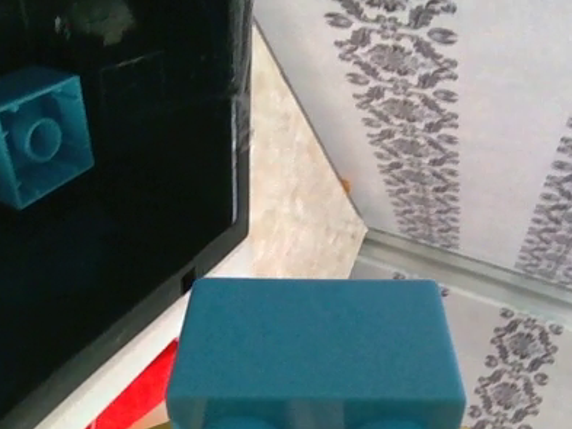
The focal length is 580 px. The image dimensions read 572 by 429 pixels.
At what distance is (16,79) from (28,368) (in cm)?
9.1

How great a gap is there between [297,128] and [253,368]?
0.35 metres

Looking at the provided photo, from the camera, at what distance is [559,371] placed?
0.61 m

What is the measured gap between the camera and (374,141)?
43.9cm

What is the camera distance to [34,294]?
0.15 meters

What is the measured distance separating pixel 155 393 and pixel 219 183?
75mm

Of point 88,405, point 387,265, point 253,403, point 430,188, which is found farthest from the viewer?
point 387,265

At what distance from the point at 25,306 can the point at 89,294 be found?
0.01 m

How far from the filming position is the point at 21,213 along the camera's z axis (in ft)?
0.57

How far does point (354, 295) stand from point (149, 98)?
121 millimetres

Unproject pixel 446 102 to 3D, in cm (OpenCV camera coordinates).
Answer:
(9.6, -6.7, 34.0)

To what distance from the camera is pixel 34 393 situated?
122 millimetres

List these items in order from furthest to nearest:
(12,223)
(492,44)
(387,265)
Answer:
(387,265) > (492,44) > (12,223)

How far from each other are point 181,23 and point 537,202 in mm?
352

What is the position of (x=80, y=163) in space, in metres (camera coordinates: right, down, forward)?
(-0.066, -0.016, 0.188)

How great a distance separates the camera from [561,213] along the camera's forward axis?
429 millimetres

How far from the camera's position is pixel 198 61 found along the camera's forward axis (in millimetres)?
159

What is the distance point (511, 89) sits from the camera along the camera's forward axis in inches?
11.76

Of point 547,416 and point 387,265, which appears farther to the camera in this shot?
point 387,265

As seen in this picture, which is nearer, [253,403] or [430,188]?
[253,403]

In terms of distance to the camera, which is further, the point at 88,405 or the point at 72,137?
the point at 72,137

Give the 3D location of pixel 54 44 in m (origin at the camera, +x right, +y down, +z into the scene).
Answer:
(-0.071, -0.053, 0.181)

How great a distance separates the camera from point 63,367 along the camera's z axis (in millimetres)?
128
